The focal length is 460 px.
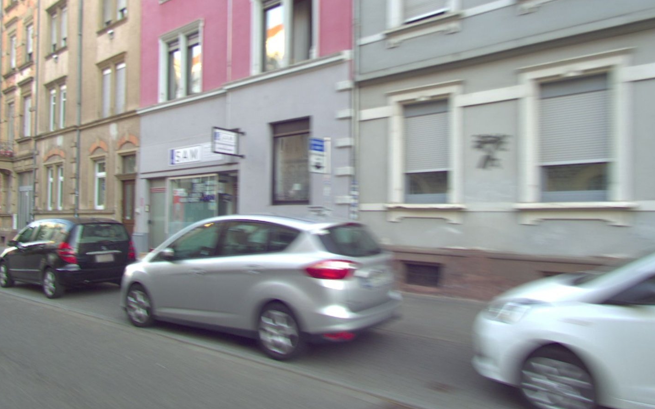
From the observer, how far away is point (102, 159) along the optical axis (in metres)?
17.2

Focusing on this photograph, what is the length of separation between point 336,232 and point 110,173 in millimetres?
14285

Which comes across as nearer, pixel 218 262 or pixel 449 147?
pixel 218 262

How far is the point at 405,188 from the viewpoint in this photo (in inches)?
379

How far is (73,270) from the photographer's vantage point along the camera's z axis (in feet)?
28.5

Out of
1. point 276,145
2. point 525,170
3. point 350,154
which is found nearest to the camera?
point 525,170

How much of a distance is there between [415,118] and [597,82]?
125 inches

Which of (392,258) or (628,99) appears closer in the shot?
(392,258)

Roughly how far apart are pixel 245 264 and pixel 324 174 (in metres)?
4.78

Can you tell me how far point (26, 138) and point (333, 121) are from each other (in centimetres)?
1853

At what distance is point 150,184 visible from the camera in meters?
15.5

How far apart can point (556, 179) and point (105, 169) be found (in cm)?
1514

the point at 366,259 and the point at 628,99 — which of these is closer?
the point at 366,259

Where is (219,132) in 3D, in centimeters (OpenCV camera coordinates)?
(-274, -178, 1156)

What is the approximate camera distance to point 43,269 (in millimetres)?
8904

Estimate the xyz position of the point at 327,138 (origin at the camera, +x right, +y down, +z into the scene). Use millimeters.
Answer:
(-14, -1433, 10271)

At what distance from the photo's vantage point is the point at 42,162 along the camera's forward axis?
20248mm

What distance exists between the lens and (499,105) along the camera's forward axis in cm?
829

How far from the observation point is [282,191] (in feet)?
39.9

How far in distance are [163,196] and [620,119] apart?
41.3 ft

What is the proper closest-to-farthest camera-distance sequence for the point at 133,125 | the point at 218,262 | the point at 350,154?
the point at 218,262 → the point at 350,154 → the point at 133,125

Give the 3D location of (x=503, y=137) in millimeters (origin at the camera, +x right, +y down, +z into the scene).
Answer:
(3094, -1151, 8255)

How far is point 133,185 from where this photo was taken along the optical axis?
16.4 meters
